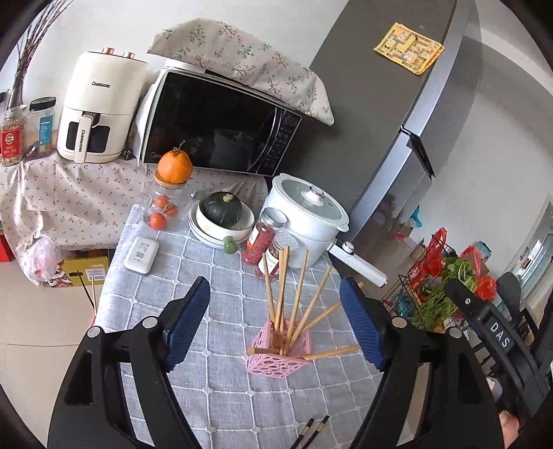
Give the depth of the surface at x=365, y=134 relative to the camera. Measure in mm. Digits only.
649
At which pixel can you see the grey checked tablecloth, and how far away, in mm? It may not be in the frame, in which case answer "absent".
x=214, y=380, 263 millimeters
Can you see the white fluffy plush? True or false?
false
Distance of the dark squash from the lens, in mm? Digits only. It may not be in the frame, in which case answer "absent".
489
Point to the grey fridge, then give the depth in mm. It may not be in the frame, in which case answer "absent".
x=397, y=104, 543 millimeters
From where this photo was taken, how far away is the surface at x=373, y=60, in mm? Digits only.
566
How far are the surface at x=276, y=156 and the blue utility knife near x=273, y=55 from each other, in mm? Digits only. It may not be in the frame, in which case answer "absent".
absent
